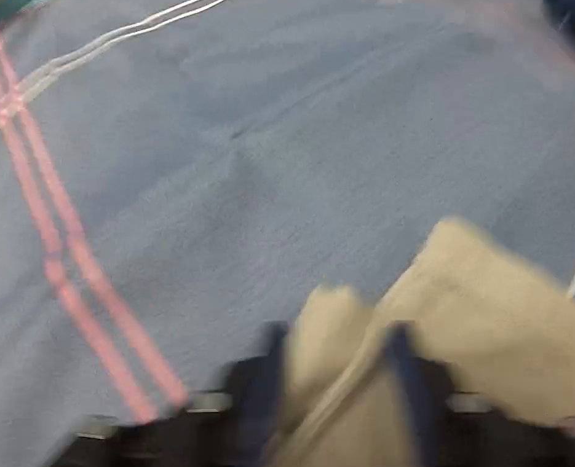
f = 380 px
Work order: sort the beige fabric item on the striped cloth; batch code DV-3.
For this image, determine the depth of the beige garment at (509, 362). Tell me briefly. The beige garment at (509, 362) sits about 104 mm away.
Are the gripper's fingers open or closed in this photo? Open, with the fingers apart.
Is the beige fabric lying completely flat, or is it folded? It is folded.
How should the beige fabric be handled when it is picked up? Grasp it gently and lift slowly.
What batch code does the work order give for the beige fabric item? The batch code given is DV-3.
